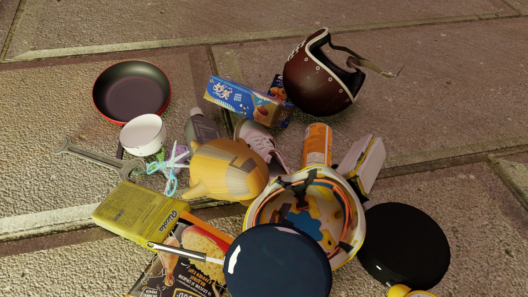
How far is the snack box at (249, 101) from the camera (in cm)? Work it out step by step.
Edges: (206, 86), (290, 120)
Real span parallel to the image plane ≈ 24.4 cm
Span in the image = √((290 - 206)² + (120 - 86)²) = 91 px
Focal length ≈ 380 px
Depth = focal length × real span / span in the image = 380 × 24.4 / 91 = 101.9 cm
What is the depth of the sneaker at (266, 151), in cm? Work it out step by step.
Edges: (242, 118), (288, 174)
Real span parallel to the image plane ≈ 17.6 cm
Span in the image = √((288 - 242)² + (174 - 118)²) = 72 px
Depth = focal length × real span / span in the image = 380 × 17.6 / 72 = 92.9 cm
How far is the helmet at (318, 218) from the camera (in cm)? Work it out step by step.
Edges: (254, 200), (361, 247)
Real span parallel to the image plane ≈ 24.0 cm
Span in the image = √((361 - 254)² + (247 - 200)²) = 117 px
Depth = focal length × real span / span in the image = 380 × 24.0 / 117 = 77.9 cm
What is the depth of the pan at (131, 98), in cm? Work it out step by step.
Edges: (91, 93), (170, 93)
Real span parallel to the image plane ≈ 21.4 cm
Span in the image = 170 - 91 = 79 px
Depth = focal length × real span / span in the image = 380 × 21.4 / 79 = 102.9 cm
